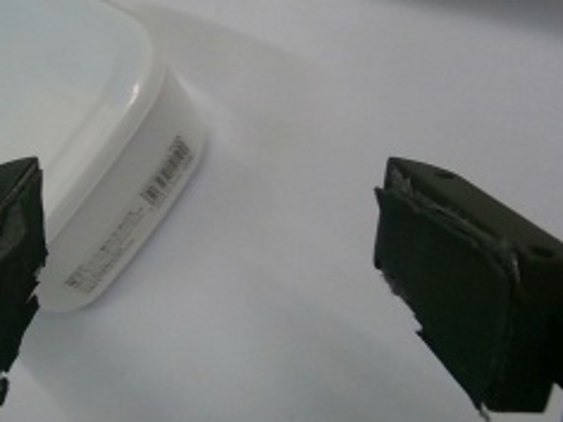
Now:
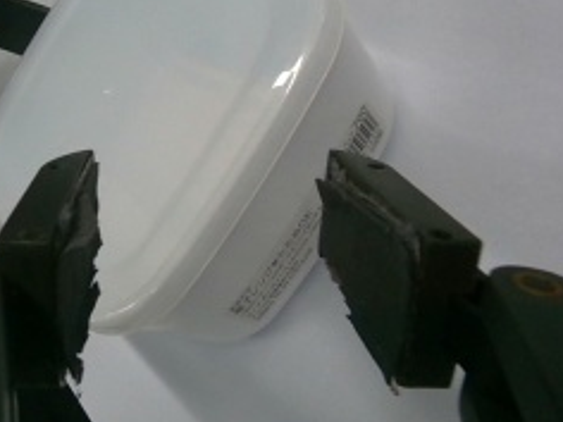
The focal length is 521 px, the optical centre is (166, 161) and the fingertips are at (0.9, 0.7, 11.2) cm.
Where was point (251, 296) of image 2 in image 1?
[83, 273]
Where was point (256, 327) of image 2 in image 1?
[87, 299]
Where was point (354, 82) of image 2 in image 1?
[171, 115]
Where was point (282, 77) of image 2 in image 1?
[122, 103]
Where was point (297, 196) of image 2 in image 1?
[123, 198]
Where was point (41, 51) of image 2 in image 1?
out of view
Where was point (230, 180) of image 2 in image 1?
[71, 179]
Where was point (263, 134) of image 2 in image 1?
[98, 148]
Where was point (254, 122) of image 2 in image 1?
[97, 135]
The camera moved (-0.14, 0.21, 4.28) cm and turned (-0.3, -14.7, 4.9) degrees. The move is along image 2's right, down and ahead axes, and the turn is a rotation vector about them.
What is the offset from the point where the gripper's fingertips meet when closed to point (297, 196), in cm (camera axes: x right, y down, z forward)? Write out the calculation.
Match in image 1: (123, 198)
Lens distortion: small
Corrected for the turn = (123, 198) rotated by (0.3, 14.7, -4.9) degrees = (261, 193)
Disparity in x = 261 − 297 = -36 px
Pixels from centre = 261 − 166 = 95 px
Depth = (focal length × move right − pixels from centre × move ahead) ÷ disparity = (521 × (-0.14) − 95 × 4.28) ÷ (-36) = (-72.94 − 406.6) ÷ (-36) = -479.54 ÷ (-36) = 13.3 cm
Right of the camera = (x − centre x) × depth ÷ focal length = (297 − 166) × 13.3 ÷ 521 = 3.3 cm
Down from the camera = (y − centre y) × depth ÷ focal length = (196 − 161) × 13.3 ÷ 521 = 0.9 cm
From the fingertips = (right, down, depth) − fingertips = (3.3, 0.9, 13.3) − (0.9, 0.7, 11.2) = (2.4, 0.2, 2.1) cm
Is that point where the fingertips would close? no
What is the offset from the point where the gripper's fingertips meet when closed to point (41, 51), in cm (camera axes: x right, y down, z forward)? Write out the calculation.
Match in image 1: out of view, so can't triangulate
Estimated depth ≈ 21.0 cm
Right of the camera = (x − centre x) × depth ÷ focal length = (41 − 166) × 21.0 ÷ 521 = -5.0 cm
Down from the camera = (y − centre y) × depth ÷ focal length = (51 − 161) × 21.0 ÷ 521 = -4.4 cm
From the fingertips = (right, down, depth) − fingertips = (-5.0, -4.4, 21.0) − (0.9, 0.7, 11.2) = (-5.9, -5.1, 9.8) cm
Is that point where the fingertips would close? no
